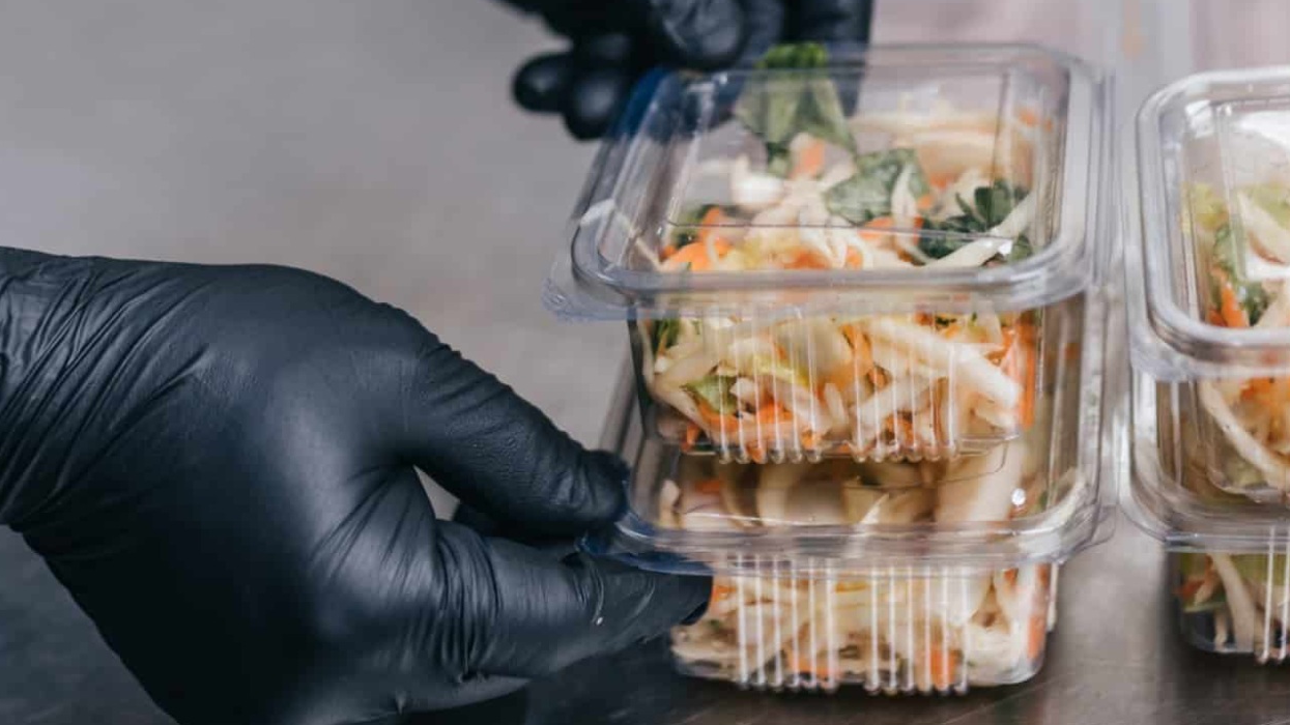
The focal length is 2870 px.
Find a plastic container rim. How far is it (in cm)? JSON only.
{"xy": [862, 288], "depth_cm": 62.9}
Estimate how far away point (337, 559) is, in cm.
62.9
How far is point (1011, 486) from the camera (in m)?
0.66
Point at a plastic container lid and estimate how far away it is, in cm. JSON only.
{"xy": [859, 172], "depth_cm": 69.3}
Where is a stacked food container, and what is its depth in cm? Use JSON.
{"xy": [857, 353], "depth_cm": 63.5}
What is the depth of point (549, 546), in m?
0.68
